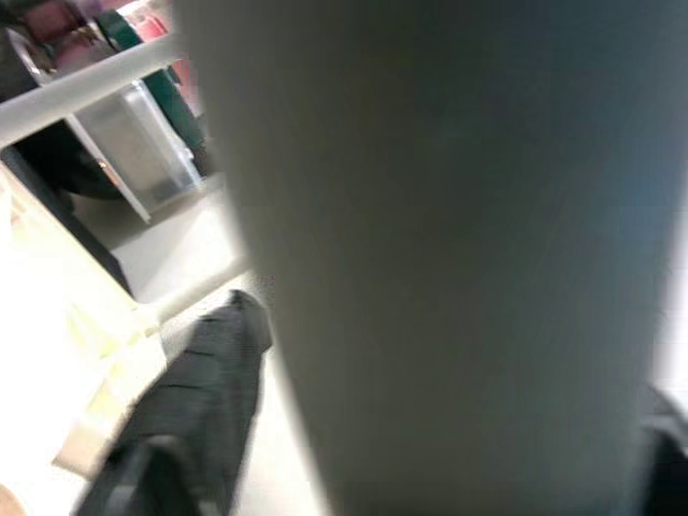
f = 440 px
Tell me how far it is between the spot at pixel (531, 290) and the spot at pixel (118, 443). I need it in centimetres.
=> 6.0 centimeters.
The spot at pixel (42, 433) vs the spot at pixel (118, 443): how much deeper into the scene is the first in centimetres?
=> 23.1 centimeters.
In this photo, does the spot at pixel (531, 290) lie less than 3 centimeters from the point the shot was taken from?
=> No.
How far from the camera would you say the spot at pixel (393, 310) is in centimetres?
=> 5.6 centimeters.
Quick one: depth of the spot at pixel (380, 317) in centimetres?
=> 5.7 centimeters.
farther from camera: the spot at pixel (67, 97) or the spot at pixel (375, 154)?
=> The spot at pixel (67, 97).
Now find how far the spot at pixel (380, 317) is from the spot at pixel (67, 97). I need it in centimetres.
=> 56.8 centimeters.
